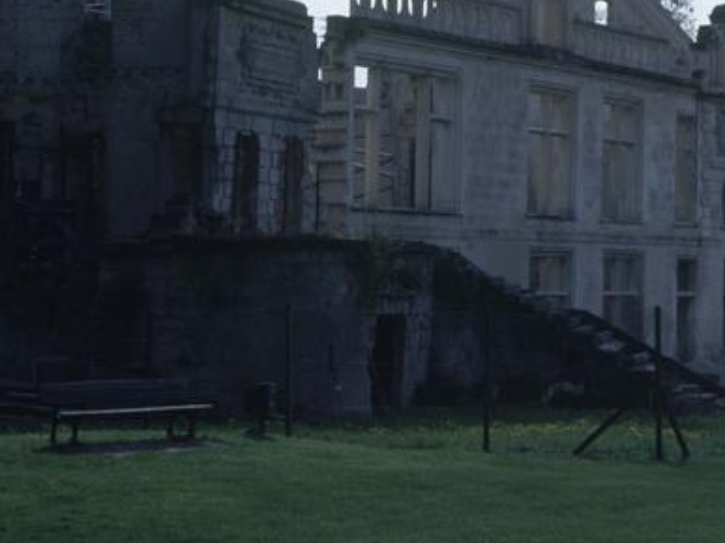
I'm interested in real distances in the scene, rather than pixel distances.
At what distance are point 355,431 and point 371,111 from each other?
10.5 metres

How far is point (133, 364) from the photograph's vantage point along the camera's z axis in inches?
1163

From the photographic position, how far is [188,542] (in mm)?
14762

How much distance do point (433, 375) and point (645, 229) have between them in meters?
12.0

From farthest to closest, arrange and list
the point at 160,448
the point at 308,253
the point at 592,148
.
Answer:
1. the point at 592,148
2. the point at 308,253
3. the point at 160,448

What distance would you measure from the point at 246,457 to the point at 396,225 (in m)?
16.0

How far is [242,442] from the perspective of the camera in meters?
21.5

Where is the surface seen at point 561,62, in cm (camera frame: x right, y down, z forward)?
(426, -448, 3976)

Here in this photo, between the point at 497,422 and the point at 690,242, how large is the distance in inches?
681

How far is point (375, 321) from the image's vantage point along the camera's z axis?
103 feet

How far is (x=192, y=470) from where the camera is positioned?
18350 millimetres

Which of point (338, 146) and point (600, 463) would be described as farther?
point (338, 146)

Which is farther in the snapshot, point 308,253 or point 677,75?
point 677,75

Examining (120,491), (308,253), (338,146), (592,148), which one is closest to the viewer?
(120,491)

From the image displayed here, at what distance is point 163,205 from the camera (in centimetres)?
3000

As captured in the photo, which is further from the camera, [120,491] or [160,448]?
[160,448]

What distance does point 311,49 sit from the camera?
32061 mm

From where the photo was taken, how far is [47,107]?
30.8m

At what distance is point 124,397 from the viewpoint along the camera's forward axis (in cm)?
2133

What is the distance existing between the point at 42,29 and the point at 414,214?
8441 mm

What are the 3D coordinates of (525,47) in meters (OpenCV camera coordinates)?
(3.38, -4.65, 38.53)

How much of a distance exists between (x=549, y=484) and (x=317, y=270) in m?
9.89

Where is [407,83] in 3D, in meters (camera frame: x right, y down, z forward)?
(0.89, -3.73, 36.93)
